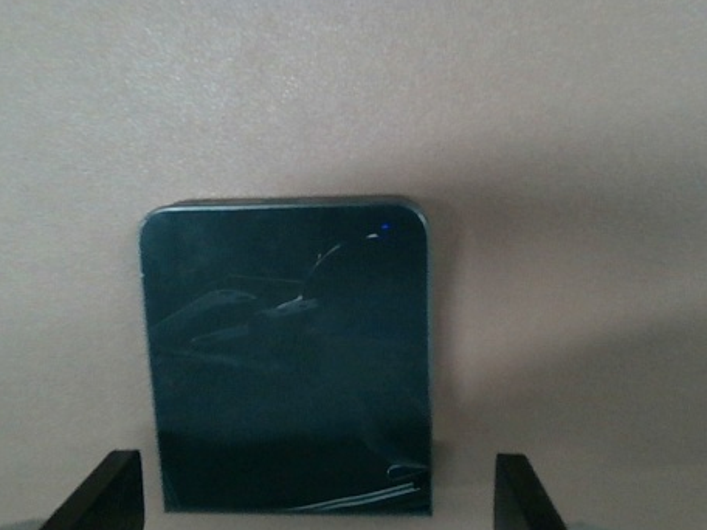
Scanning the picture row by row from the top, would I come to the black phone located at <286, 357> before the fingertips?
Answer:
Yes
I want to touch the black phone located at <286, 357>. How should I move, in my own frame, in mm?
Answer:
Left by 9 mm, up by 34 mm and back by 10 mm
